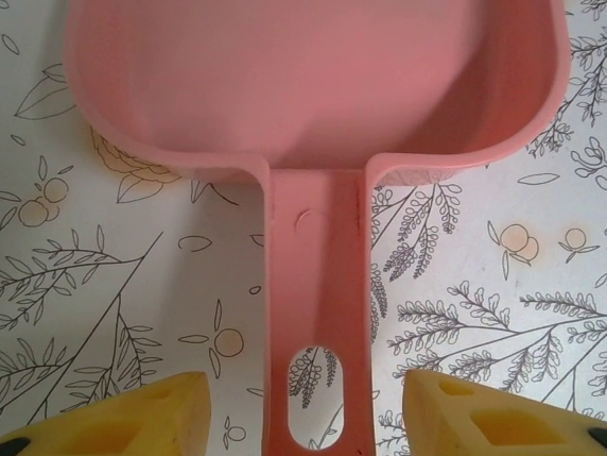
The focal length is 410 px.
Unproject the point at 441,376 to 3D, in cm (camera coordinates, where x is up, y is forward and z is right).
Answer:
(-3.2, 8.7, 2.9)

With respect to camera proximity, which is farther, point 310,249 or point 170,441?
point 310,249

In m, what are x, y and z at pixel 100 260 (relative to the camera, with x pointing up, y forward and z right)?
(-0.011, 0.133, -0.066)

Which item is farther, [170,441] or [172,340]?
[172,340]

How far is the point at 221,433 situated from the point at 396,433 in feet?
0.182

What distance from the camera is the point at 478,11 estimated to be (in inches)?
5.66

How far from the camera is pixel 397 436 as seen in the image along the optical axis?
0.129 metres

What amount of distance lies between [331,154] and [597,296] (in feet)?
0.325

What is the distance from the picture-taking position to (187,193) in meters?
0.136

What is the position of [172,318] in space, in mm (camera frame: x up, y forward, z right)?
(-29, 132, -42)

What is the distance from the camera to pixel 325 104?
14.0 centimetres

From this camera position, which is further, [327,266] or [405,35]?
[405,35]

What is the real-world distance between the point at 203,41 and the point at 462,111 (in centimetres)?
9.1

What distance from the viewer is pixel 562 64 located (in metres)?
0.112

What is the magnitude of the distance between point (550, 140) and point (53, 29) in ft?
0.570

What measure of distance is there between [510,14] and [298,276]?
0.367ft

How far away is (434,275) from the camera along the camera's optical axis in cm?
13.5

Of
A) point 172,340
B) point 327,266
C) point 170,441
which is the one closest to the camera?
point 170,441

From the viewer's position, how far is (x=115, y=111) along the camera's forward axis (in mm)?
132

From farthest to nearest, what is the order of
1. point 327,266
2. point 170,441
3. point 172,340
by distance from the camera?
point 172,340
point 327,266
point 170,441

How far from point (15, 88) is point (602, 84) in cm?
20.0

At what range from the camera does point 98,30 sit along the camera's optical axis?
5.17 inches

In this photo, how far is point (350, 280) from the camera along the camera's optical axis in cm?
10.9
